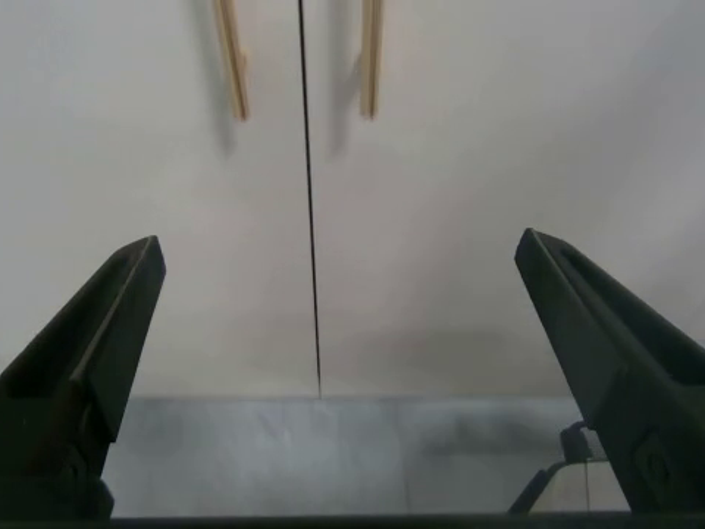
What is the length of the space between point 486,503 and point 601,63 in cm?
62.3

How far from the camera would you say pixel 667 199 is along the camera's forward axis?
0.408 metres

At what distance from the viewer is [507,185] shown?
38.5cm

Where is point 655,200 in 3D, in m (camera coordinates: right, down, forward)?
(0.243, -0.051, 0.408)

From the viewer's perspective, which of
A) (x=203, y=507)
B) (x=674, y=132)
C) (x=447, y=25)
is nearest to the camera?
(x=447, y=25)

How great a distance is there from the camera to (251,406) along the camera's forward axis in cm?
80.3

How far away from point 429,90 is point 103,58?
0.204 meters

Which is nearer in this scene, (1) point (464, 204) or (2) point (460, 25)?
(2) point (460, 25)

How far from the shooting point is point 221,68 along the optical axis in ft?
0.956

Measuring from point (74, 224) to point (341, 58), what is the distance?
0.859 ft

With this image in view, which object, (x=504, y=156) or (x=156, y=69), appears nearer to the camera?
(x=156, y=69)

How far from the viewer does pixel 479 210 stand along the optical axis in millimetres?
404

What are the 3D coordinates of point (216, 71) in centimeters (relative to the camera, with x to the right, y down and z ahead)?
(-8.5, -12.0, 29.3)

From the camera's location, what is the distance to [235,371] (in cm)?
59.5

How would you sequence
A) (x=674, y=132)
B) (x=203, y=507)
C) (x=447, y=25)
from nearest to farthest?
1. (x=447, y=25)
2. (x=674, y=132)
3. (x=203, y=507)

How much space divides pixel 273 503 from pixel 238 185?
53.4 centimetres

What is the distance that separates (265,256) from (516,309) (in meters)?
0.272

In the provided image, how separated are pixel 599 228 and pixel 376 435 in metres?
0.495

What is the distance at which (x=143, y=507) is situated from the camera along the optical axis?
67.9 centimetres

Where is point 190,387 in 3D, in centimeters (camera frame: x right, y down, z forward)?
(-21.8, 16.4, 62.5)

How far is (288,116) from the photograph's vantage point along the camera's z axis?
32.2 centimetres

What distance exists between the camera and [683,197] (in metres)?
0.409
